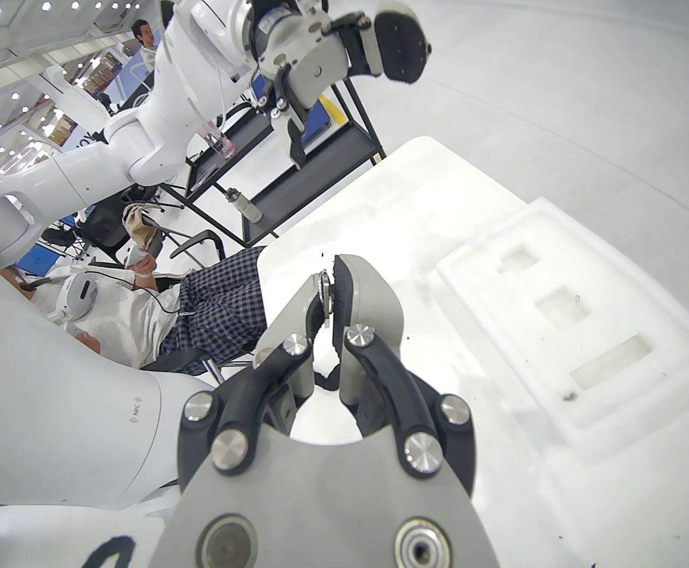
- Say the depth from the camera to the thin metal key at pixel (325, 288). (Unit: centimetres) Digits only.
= 11.6
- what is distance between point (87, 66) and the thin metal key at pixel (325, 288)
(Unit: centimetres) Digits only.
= 641.0
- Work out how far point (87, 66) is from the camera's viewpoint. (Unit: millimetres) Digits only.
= 3727
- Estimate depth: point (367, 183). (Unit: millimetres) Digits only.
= 712
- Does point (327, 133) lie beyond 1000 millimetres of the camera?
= yes
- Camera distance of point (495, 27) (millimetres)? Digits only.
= 1899
